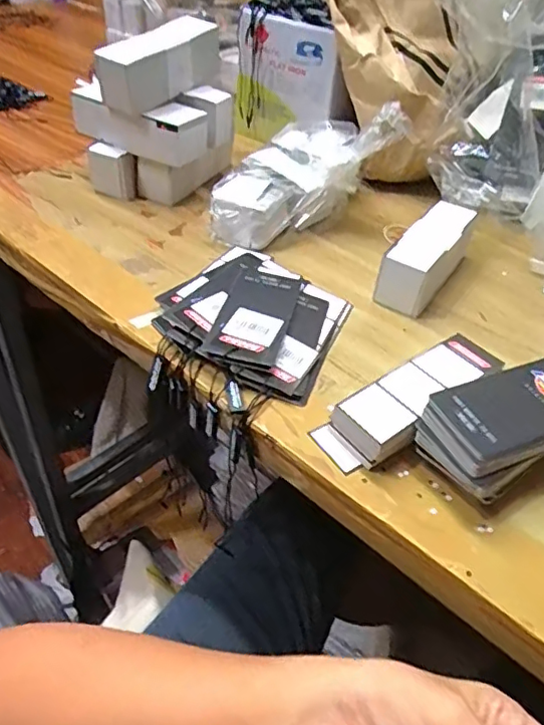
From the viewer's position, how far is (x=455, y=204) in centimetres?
50.4

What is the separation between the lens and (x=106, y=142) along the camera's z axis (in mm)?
536

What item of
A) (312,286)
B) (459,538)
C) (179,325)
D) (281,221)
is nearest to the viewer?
(459,538)

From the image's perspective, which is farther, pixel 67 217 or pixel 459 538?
pixel 67 217

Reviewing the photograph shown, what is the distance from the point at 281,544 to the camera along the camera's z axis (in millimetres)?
495

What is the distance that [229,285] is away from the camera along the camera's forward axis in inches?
17.00

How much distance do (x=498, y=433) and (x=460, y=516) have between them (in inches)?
2.01

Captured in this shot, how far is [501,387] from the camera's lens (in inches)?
13.63

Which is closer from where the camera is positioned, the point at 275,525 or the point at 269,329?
the point at 269,329

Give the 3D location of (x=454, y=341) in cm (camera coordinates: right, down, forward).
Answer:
(12.3, -1.4, 38.6)

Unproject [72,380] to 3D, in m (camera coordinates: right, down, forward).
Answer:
(-0.459, 0.040, 1.319)

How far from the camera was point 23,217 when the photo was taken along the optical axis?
0.51 meters

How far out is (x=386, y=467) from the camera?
0.34m

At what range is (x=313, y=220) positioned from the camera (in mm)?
536

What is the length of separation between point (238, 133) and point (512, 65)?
0.31m

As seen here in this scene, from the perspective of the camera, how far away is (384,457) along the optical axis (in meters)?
0.33

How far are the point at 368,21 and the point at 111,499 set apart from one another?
2.783ft

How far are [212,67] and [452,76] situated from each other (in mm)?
229

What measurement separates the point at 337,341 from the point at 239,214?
150 millimetres

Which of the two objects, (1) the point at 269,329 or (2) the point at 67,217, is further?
(2) the point at 67,217

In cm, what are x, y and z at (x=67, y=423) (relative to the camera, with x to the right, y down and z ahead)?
(-49.6, 14.8, 139.2)

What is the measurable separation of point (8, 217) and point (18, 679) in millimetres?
401

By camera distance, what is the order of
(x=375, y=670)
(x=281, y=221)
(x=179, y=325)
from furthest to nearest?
(x=281, y=221)
(x=179, y=325)
(x=375, y=670)
